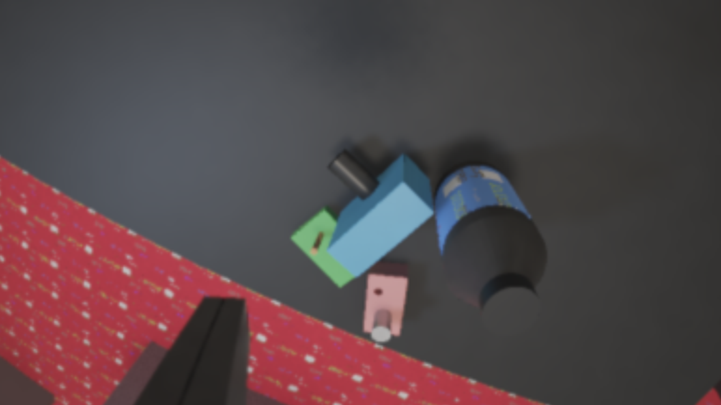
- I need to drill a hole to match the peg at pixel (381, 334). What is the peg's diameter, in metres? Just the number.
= 0.016
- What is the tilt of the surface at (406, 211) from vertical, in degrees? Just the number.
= 90
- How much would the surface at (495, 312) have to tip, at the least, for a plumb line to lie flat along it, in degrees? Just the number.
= 89
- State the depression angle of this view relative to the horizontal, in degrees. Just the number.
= 67
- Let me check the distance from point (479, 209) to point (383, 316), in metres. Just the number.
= 0.150
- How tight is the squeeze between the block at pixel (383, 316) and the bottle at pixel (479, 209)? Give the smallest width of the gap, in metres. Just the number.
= 0.049
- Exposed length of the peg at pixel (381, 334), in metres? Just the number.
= 0.025
